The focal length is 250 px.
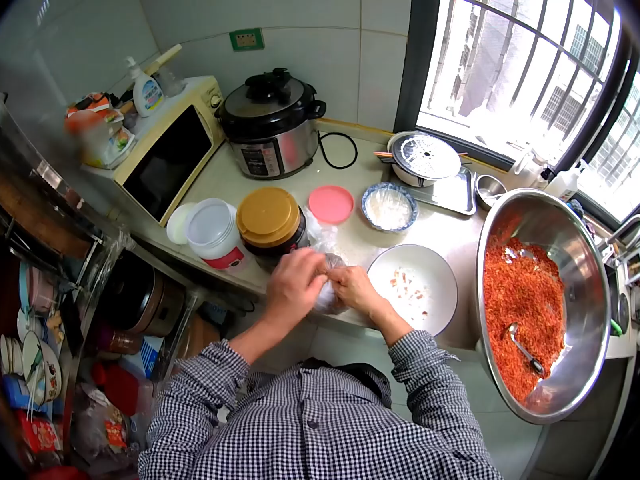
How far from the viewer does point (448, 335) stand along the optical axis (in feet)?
1.668

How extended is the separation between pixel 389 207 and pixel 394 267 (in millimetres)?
154

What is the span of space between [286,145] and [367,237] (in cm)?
34.6

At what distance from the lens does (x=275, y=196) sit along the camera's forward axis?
1.497ft

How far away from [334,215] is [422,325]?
356 millimetres

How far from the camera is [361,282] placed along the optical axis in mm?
418

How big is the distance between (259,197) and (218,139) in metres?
0.442

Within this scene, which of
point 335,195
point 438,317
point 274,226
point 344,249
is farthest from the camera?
point 335,195

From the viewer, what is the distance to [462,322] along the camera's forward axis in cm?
55.0

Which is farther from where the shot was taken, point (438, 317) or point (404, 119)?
point (404, 119)

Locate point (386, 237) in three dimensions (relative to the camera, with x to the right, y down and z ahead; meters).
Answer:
(0.175, -0.005, 0.631)

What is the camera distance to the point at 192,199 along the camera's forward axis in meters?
0.711

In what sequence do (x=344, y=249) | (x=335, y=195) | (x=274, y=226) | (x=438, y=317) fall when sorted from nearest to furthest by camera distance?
1. (x=274, y=226)
2. (x=438, y=317)
3. (x=344, y=249)
4. (x=335, y=195)

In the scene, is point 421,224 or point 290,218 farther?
point 421,224

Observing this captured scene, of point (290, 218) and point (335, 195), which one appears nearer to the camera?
point (290, 218)

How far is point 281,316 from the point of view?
34.0cm

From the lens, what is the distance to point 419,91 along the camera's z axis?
1.852 feet

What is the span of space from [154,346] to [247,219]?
746mm

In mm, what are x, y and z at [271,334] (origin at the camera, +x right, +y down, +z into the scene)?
(-69, 135, 331)

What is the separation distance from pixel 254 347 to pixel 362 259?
13.86 inches

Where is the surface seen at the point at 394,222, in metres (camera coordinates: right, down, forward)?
(0.182, -0.043, 0.586)

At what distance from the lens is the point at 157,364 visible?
2.284ft

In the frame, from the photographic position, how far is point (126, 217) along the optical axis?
26.63 inches
